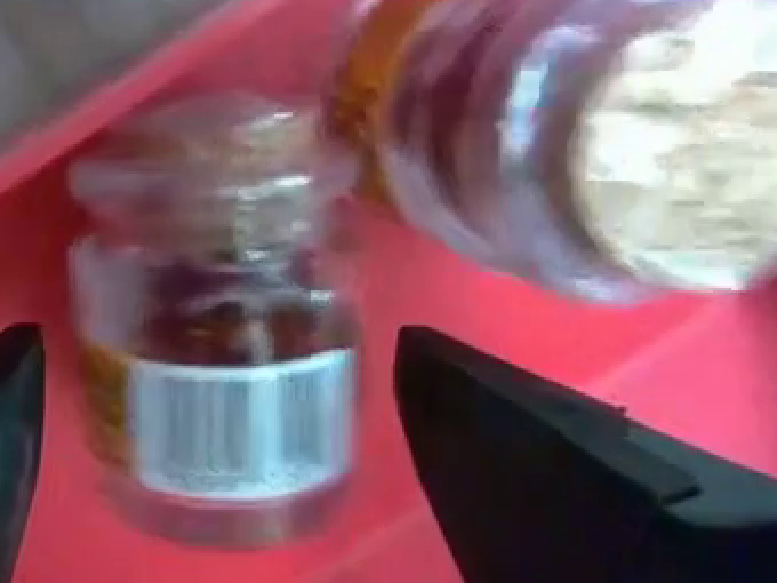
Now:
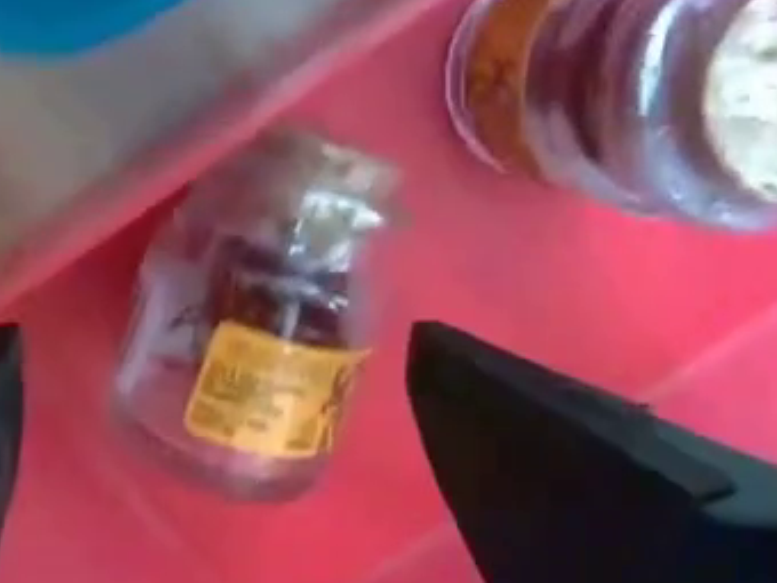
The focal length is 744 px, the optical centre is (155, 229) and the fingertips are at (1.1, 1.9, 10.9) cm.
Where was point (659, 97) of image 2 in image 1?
[528, 150]
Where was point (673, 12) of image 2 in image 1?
[543, 52]
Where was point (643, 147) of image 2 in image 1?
[509, 206]
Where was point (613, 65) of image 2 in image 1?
[479, 109]
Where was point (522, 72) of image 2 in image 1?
[383, 104]
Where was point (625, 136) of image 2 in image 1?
[490, 191]
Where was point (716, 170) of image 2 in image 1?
[585, 239]
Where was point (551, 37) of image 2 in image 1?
[414, 69]
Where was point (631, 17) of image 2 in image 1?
[499, 53]
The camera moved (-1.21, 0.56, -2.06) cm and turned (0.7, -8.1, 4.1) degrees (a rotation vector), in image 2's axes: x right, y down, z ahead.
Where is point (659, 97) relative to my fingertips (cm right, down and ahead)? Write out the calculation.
Match in image 1: (528, 150)
Lens distortion: too large to triangulate
Depth ≈ 9.1 cm
Right of the camera = (x - centre x) · depth / focal length = (659 - 155) · 9.1 / 744 = 6.2 cm
Down from the camera = (y - centre y) · depth / focal length = (97 - 229) · 9.1 / 744 = -1.6 cm
Offset = (right, down, depth) - fingertips = (6.2, -1.6, 9.1) - (1.1, 1.9, 10.9) = (5.1, -3.5, -1.8) cm
Between the fingers? no
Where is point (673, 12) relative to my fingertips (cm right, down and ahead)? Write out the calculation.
Match in image 1: (543, 52)
Lens distortion: too large to triangulate
Depth ≈ 9.0 cm
Right of the camera = (x - centre x) · depth / focal length = (673 - 155) · 9.0 / 744 = 6.3 cm
Down from the camera = (y - centre y) · depth / focal length = (12 - 229) · 9.0 / 744 = -2.6 cm
Offset = (right, down, depth) - fingertips = (6.3, -2.6, 9.0) - (1.1, 1.9, 10.9) = (5.2, -4.5, -1.9) cm
Between the fingers? no
